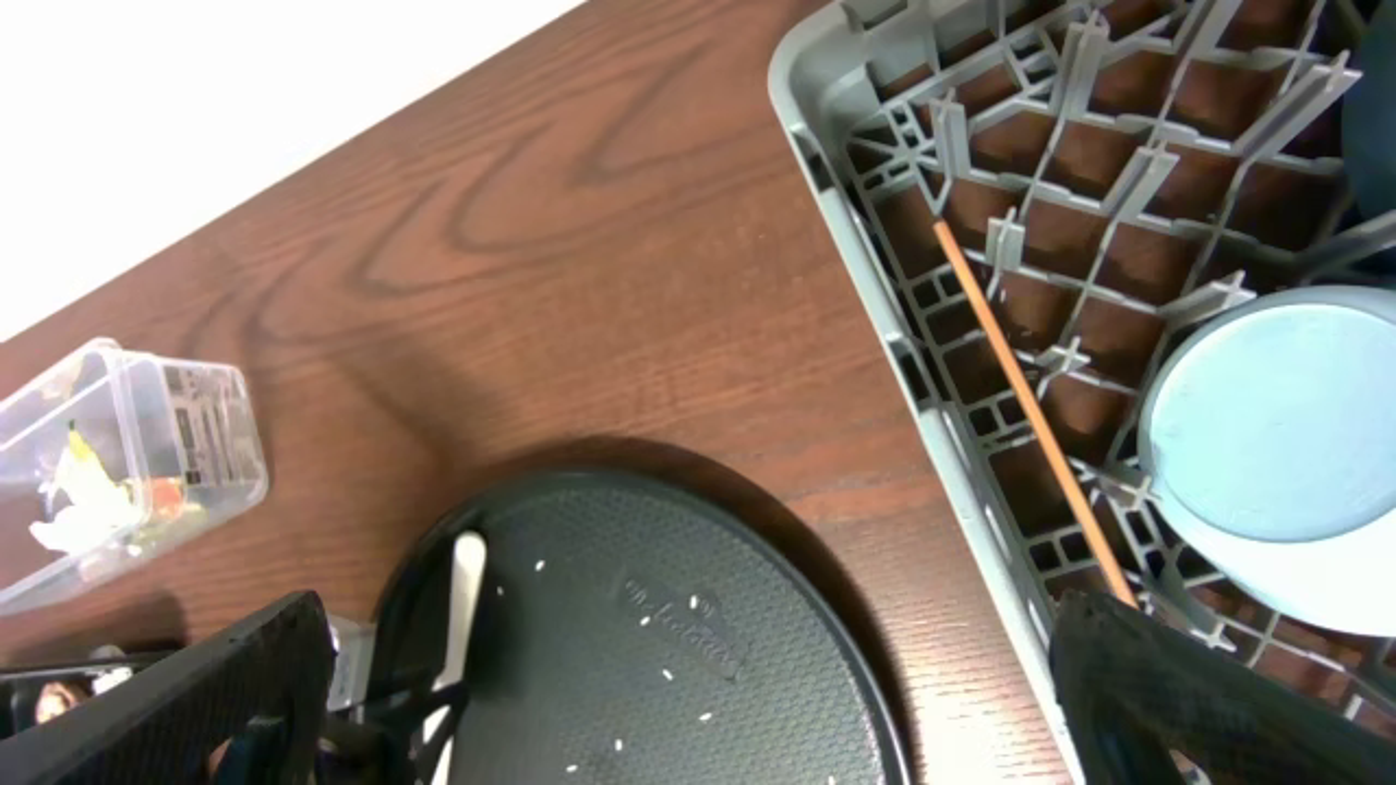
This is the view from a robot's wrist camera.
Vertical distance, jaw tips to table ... 287 millimetres
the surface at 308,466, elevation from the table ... 0 millimetres
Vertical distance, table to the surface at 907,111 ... 20 millimetres
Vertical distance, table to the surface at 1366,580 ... 106 millimetres
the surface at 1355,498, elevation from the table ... 112 millimetres
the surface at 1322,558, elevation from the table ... 107 millimetres
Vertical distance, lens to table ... 376 millimetres
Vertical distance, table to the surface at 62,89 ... 145 millimetres
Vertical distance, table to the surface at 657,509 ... 0 millimetres
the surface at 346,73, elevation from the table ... 50 millimetres
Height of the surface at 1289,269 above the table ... 20 millimetres
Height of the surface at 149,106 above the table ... 107 millimetres
